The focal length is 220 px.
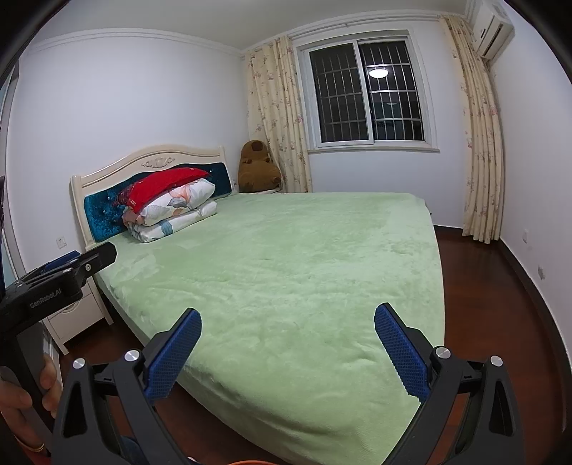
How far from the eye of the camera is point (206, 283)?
626 mm

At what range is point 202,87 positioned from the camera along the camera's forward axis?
1936 mm

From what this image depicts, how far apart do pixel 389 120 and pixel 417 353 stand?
2.76 m

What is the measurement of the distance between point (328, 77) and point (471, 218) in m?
2.38

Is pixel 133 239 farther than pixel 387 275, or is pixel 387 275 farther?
pixel 133 239

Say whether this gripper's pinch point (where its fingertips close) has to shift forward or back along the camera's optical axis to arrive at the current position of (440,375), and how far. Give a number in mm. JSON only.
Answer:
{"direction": "back", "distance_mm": 74}

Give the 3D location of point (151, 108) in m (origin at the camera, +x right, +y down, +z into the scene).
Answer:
(-1.350, -1.390, 1.526)

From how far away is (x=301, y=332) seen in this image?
1.278ft

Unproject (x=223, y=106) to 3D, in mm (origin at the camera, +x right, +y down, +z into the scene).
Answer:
(-798, -1791, 2248)

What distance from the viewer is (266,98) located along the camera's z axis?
2.36 meters

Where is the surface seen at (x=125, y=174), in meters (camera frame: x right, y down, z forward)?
(-1.408, -0.647, 1.444)

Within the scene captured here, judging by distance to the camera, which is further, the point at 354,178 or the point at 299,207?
the point at 354,178

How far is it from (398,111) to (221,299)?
2.67 meters

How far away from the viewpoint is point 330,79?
7.123ft

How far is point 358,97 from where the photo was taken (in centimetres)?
209.6

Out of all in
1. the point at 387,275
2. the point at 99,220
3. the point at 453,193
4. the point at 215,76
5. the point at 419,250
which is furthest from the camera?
the point at 215,76

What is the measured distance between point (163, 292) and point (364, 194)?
1.55 m

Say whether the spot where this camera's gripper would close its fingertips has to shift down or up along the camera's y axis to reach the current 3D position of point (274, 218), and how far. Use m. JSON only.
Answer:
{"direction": "up", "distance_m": 0.215}

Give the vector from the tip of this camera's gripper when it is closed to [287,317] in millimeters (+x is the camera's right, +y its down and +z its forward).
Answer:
(-1, 103, 306)

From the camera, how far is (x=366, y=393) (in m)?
0.25

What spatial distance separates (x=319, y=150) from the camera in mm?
2406

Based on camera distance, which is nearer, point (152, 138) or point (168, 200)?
point (168, 200)

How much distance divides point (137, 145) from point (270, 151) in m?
1.65

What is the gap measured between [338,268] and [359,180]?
78.83 inches

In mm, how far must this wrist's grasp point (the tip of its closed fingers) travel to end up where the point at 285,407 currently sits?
228

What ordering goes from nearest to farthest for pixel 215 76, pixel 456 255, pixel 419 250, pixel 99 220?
pixel 419 250
pixel 99 220
pixel 456 255
pixel 215 76

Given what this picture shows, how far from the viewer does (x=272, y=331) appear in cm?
40.4
